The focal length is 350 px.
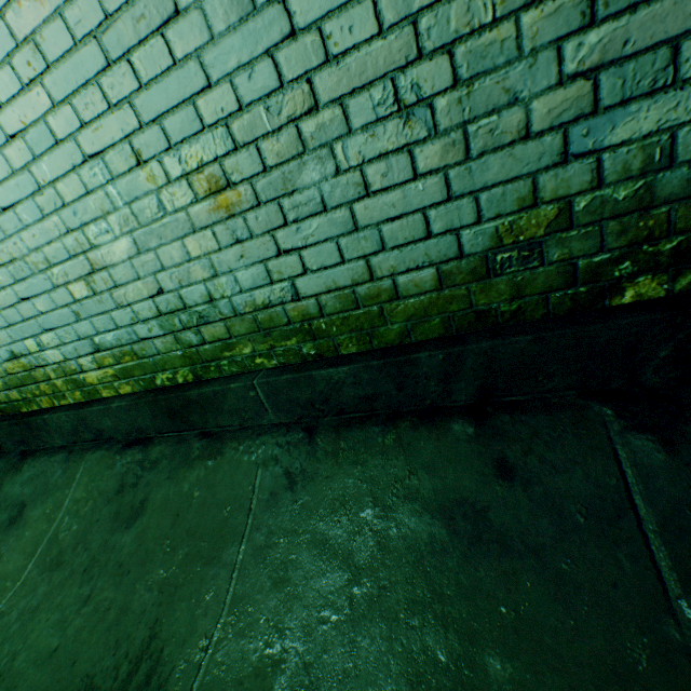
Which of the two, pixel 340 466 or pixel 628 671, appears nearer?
pixel 628 671

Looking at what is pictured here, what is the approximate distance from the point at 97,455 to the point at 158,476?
1.87 ft

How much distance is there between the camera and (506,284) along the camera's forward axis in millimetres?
1147

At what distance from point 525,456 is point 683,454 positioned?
38cm

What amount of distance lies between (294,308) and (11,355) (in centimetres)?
197

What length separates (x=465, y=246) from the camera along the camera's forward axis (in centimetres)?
112

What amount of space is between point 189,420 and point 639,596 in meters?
1.78

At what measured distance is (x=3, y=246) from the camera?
5.50 feet

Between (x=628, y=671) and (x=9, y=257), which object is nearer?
(x=628, y=671)

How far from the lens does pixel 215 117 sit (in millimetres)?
1136

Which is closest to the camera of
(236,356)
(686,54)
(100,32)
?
(686,54)

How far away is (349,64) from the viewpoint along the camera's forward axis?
0.97 m

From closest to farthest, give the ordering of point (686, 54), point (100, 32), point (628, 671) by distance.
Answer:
point (628, 671) < point (686, 54) < point (100, 32)

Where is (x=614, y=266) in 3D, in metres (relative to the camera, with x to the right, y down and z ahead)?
(0.81, -0.24, 1.04)

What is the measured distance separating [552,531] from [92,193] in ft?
6.57

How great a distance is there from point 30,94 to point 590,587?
7.71 ft

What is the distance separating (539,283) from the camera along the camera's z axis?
112 centimetres

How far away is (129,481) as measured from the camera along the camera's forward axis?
1.75 metres

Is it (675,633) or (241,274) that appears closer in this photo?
(675,633)

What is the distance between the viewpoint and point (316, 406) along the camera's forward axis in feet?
4.89

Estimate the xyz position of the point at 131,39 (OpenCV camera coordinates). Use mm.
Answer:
(-674, -963, 1087)

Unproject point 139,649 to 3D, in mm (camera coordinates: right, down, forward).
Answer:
(-702, 1037, 1179)

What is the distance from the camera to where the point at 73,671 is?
3.95 ft
